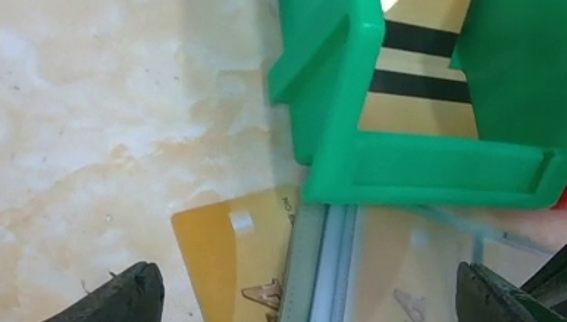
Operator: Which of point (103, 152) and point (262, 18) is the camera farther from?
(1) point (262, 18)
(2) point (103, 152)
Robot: 1
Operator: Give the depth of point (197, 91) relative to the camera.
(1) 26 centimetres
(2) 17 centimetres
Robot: 1
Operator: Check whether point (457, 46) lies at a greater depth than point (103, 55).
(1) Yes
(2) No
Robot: 1
